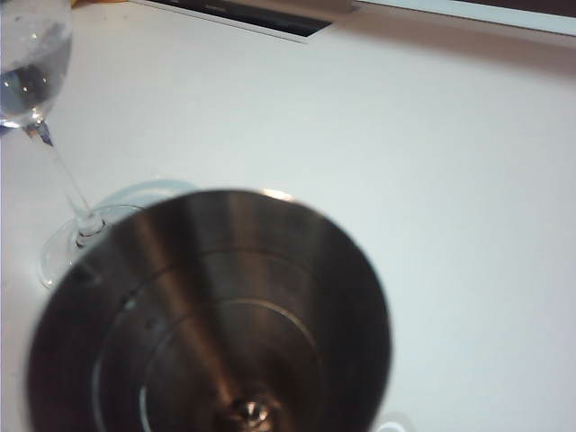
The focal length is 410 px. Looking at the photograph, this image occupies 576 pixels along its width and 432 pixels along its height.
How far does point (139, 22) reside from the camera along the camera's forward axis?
1.922 ft

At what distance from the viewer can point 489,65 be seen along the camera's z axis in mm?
420

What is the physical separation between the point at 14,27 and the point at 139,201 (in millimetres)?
147

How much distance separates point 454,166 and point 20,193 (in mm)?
323

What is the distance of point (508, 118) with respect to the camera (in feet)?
1.130

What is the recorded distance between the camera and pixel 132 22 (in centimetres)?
58.8

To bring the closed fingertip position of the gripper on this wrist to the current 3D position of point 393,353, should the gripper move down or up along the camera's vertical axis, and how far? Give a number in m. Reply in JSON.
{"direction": "down", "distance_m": 0.029}

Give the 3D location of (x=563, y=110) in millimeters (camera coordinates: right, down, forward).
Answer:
(230, -89, 349)

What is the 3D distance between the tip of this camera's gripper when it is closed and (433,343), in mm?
133

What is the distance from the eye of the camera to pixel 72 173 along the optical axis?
1.062ft

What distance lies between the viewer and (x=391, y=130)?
34.3 cm

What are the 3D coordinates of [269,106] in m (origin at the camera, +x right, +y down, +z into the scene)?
(-0.022, -0.102, 0.384)

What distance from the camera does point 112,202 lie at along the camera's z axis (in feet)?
0.964

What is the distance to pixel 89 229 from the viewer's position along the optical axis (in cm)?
24.8

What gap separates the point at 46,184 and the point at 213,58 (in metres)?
0.245

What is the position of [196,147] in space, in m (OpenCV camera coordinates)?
(-0.080, -0.056, 0.341)

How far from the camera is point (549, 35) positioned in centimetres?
46.4

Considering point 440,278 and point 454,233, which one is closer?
point 440,278

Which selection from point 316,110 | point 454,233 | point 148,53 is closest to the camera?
point 454,233

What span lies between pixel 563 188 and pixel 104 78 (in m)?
0.446

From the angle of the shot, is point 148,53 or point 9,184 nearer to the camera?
point 9,184

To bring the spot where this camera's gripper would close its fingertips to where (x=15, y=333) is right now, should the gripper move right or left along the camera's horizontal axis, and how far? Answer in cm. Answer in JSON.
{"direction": "left", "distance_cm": 13.9}

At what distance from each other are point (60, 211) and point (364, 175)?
21.9 centimetres

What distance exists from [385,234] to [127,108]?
11.22 inches

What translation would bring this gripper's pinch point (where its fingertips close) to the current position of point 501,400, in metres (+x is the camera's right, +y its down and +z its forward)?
(0.100, 0.044, 0.083)

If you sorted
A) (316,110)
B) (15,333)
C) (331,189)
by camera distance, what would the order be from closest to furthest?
(15,333)
(331,189)
(316,110)

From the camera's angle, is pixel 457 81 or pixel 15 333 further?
pixel 457 81
